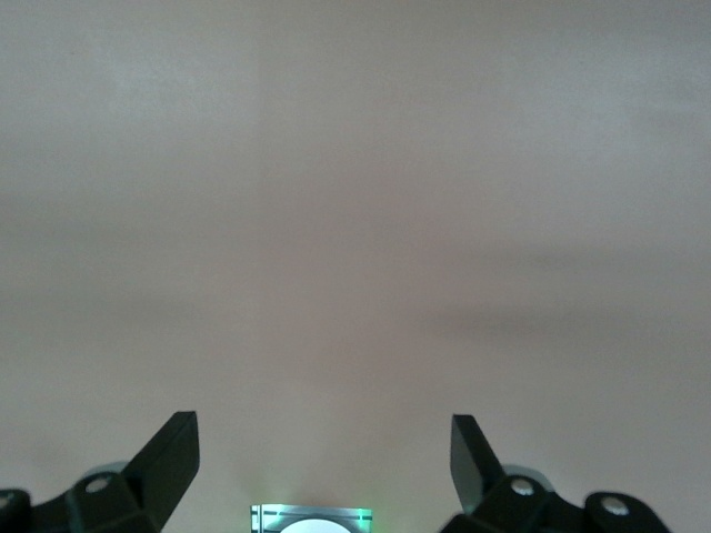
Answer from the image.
**Question:** I need to know which of pixel x=650, y=475 and pixel x=423, y=151 is farther from the camera.
**Answer:** Pixel x=650, y=475, by depth.

**Question:** I need to know which of pixel x=306, y=70 and pixel x=597, y=428 is farther from the camera.
**Answer:** Pixel x=597, y=428, by depth.

**Question:** I need to know which of pixel x=290, y=488 and pixel x=407, y=104 is farther from the camera.
**Answer:** Pixel x=290, y=488, by depth.

**Question:** Find the distance between pixel x=343, y=49 and the camera. In inches, please.
**Answer:** The camera is 19.8 in from pixel x=343, y=49.

**Question:** What is the direct line distance between pixel x=290, y=488 and pixel x=407, y=104 in inches?
**Answer:** Approximately 23.4 in.

**Question:** What's the length of the vector from pixel x=423, y=151 to pixel x=306, y=70 in inches?
**Answer:** 6.8 in or so.

